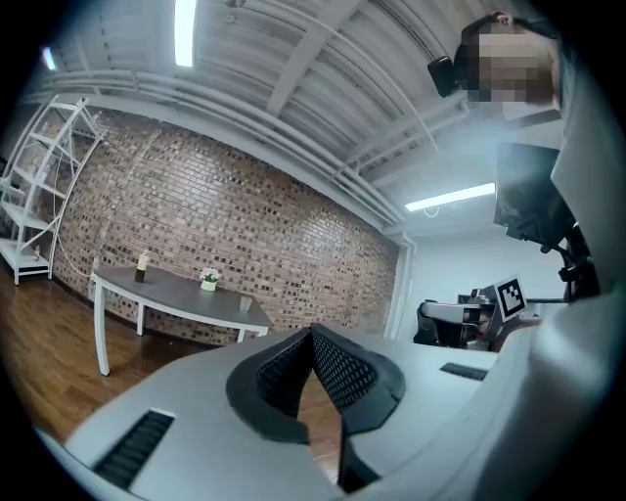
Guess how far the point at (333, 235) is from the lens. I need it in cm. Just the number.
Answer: 222.0
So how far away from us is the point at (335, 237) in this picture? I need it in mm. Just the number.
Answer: 2237
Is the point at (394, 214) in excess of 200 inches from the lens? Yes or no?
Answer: No
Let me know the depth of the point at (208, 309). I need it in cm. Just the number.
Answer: 76.7
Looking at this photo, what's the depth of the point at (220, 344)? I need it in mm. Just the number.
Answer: 1321
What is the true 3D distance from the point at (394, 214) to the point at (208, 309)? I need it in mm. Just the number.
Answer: 2989
